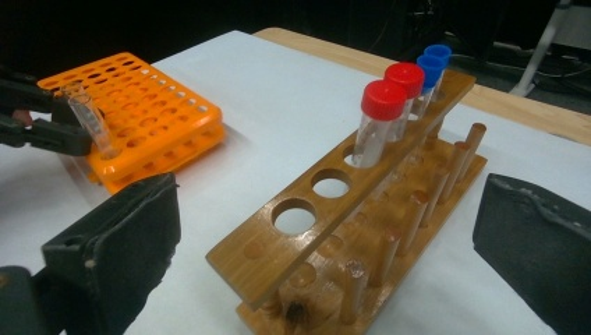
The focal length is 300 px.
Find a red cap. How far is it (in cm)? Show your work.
Position in the image: (385, 94)
Edges: (364, 94), (402, 107)
Apparent span = sqrt((402 - 364)**2 + (107 - 94)**2) = 40 px
Physical span ~ 1.9 cm
Distance from the camera = focal length * physical span / apparent span = 300 * 1.9 / 40 = 14.2 cm
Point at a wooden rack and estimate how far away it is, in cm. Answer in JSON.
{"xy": [314, 278], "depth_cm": 20.4}
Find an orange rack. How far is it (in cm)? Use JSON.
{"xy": [165, 126], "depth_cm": 29.0}
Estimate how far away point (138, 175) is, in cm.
27.5
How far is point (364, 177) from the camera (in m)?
0.171
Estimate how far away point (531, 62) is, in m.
1.350
